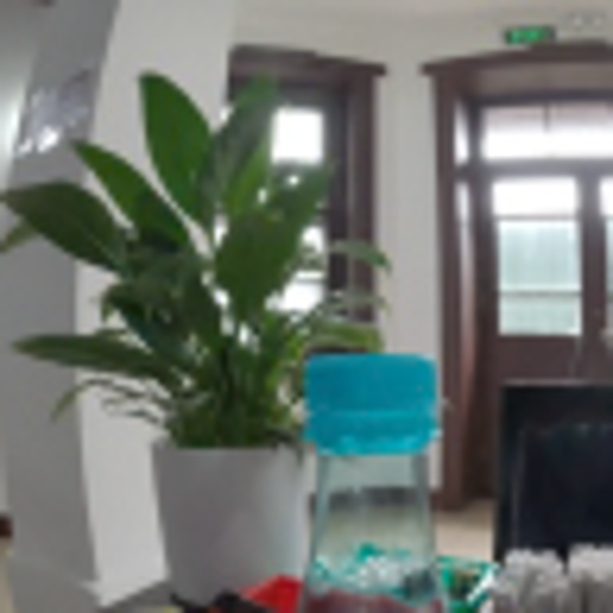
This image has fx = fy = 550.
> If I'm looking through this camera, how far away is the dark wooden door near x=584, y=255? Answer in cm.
About 318.4 centimetres.
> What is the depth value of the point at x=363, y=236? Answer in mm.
Roughly 3458 millimetres.
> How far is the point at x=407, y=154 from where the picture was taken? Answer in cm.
Depth: 347.3 centimetres.
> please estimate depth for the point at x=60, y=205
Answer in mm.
About 398 millimetres.
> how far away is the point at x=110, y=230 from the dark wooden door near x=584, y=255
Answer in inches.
About 131.7 inches.
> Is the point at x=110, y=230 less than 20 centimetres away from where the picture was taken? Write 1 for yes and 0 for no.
0
